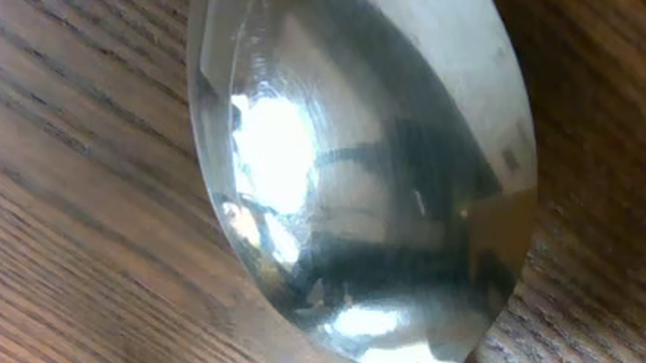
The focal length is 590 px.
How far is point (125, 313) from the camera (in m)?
0.097
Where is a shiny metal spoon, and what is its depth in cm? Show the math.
Location: (363, 123)
Edge pixels: (239, 255), (524, 255)
Size in pixels = 524 - 239 = 285 px
Actual size ≈ 3.7 cm
Depth = focal length · actual size / size in pixels = 590 · 3.7 / 285 = 7.7 cm
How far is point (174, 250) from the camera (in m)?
0.092
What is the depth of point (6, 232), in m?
0.093
